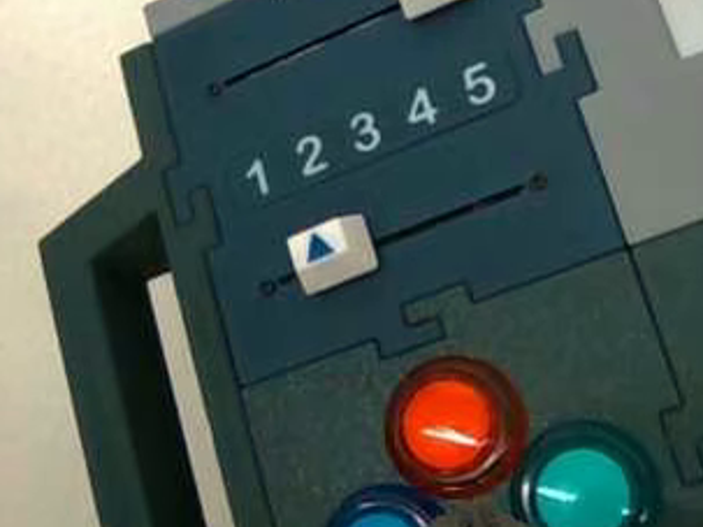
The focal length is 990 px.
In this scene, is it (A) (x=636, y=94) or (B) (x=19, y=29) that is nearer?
(A) (x=636, y=94)

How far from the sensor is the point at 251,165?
10.01 inches

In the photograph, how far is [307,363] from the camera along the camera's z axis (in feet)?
0.78

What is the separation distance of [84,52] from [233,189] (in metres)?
0.17

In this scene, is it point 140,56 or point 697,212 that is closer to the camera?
point 697,212

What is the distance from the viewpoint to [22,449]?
0.36 m

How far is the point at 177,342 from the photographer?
0.30 m

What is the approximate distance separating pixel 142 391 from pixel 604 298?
12.3 centimetres

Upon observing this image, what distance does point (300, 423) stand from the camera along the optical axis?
23.4 cm

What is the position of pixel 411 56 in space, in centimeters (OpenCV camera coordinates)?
(1.5, -4.9, 24.5)

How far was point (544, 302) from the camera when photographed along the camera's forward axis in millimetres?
220

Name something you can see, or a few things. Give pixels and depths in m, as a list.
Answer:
- orange-red button (458, 421): 0.215 m

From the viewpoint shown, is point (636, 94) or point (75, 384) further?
point (75, 384)

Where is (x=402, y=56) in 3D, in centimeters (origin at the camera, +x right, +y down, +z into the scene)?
(1.3, -4.9, 24.6)

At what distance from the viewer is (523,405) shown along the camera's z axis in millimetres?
216

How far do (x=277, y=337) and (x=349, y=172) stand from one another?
0.04 metres

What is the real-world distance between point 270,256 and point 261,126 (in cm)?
3.4

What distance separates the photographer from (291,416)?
0.23 m
